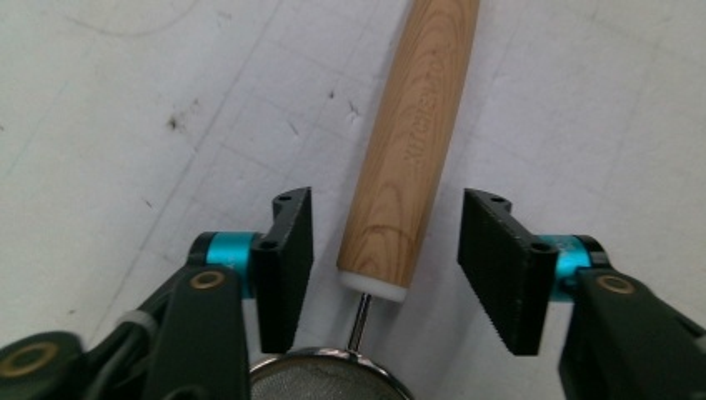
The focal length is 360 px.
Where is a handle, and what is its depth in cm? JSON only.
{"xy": [403, 165], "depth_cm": 9.9}
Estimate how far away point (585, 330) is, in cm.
6.1
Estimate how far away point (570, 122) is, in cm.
12.3
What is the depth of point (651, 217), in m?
0.119
